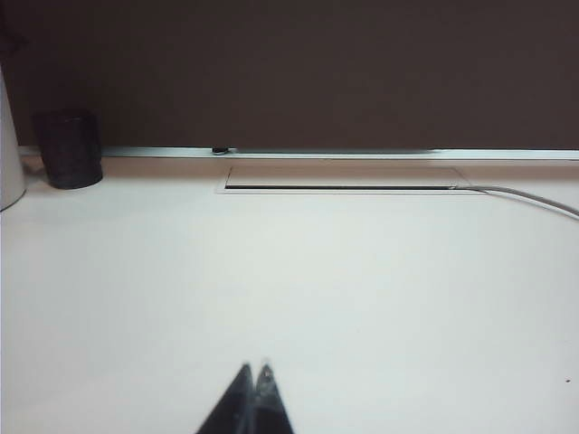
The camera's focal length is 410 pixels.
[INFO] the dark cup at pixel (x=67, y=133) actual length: 11.2 cm.
